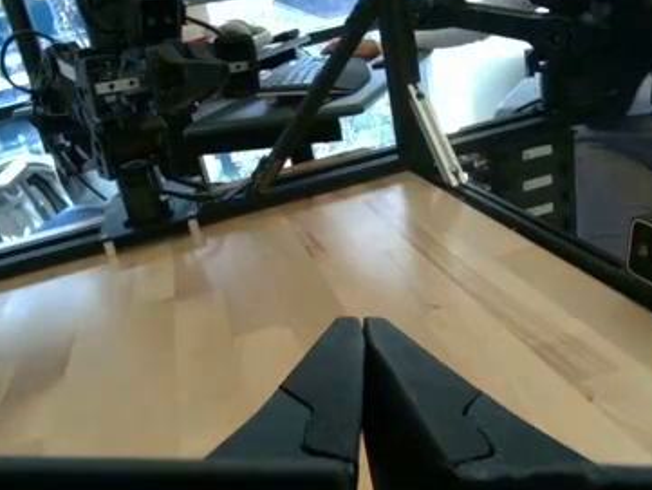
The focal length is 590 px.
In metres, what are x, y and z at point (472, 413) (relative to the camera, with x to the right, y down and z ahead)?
(0.017, 0.020, 0.069)

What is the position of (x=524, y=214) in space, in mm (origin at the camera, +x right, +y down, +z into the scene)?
(201, -31, 598)

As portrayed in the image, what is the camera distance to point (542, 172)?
0.866 metres

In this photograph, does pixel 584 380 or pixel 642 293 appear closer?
pixel 584 380

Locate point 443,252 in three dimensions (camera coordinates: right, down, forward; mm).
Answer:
(110, 7, 556)

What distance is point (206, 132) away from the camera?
3.586 ft

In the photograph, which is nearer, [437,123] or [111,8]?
[111,8]

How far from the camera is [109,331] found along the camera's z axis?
0.533 m

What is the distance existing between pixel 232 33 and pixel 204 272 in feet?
0.829

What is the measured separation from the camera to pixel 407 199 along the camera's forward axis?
0.707 meters

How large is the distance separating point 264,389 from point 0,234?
281.3 centimetres

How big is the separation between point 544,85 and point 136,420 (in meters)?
0.734

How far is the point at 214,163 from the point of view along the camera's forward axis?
1127mm

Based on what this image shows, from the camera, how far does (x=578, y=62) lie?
0.820m

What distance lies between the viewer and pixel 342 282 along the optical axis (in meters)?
0.534

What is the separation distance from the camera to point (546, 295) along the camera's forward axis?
0.452 m

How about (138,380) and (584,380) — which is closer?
(584,380)

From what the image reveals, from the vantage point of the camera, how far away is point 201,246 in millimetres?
687

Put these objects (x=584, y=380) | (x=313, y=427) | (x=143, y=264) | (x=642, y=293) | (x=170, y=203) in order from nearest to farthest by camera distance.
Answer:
1. (x=313, y=427)
2. (x=584, y=380)
3. (x=642, y=293)
4. (x=143, y=264)
5. (x=170, y=203)

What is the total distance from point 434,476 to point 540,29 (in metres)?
0.873

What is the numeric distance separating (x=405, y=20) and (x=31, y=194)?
8.535ft

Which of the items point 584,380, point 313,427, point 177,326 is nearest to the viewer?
point 313,427

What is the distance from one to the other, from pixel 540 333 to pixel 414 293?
0.114 metres
